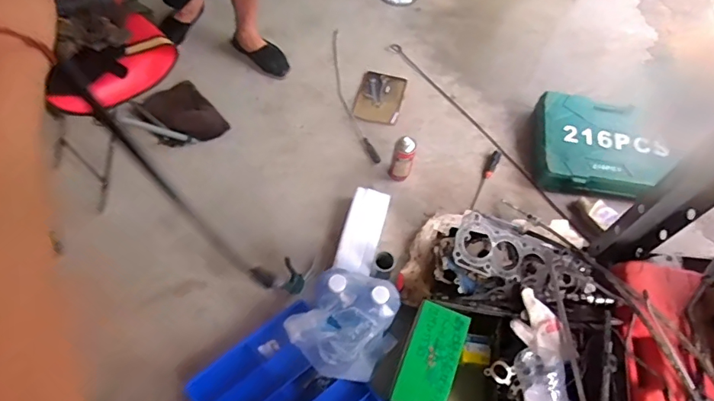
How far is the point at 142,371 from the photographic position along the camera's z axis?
1.189 meters

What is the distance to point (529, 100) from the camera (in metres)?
1.699

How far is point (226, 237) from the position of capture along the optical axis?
1.360m

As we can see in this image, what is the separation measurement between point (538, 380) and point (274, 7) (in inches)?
59.09

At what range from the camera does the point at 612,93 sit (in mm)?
1711

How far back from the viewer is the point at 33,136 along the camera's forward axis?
235mm

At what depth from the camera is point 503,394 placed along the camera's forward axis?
3.616 ft

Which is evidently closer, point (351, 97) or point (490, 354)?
point (490, 354)

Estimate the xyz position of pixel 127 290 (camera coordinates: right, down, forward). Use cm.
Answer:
(-62.1, 24.5, 131.6)

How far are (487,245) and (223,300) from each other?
699mm

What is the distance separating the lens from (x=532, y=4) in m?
1.855

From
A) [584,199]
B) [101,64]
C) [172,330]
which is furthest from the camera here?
[584,199]

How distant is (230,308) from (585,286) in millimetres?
906

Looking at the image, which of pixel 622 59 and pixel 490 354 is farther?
pixel 622 59

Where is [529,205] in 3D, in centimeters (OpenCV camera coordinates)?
(50.6, 1.5, 142.7)

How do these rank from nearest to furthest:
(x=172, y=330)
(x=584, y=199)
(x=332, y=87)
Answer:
(x=172, y=330)
(x=584, y=199)
(x=332, y=87)

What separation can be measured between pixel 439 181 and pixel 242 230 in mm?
607

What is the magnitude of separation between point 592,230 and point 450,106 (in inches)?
23.29

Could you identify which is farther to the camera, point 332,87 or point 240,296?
point 332,87

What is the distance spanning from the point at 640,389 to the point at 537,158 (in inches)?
27.11

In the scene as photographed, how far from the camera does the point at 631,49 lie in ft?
6.003

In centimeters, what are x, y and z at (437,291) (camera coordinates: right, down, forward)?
(21.3, 24.1, 128.5)

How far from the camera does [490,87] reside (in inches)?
66.89
